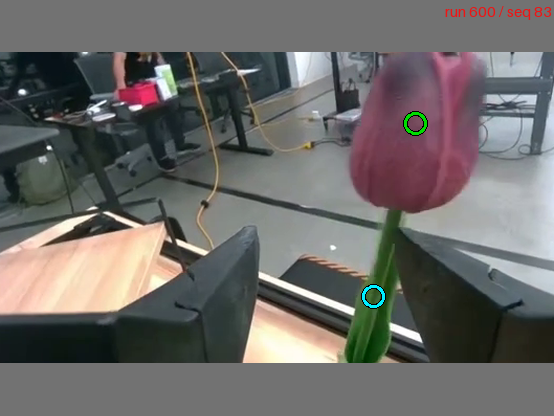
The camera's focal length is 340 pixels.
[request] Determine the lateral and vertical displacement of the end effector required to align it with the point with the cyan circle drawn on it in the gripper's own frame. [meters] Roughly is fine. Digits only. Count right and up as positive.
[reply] (0.01, -0.02)
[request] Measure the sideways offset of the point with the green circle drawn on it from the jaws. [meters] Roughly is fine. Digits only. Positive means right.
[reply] 0.02
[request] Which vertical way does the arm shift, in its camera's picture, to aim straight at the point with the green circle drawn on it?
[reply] up
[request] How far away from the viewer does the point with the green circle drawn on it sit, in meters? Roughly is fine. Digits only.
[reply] 0.10
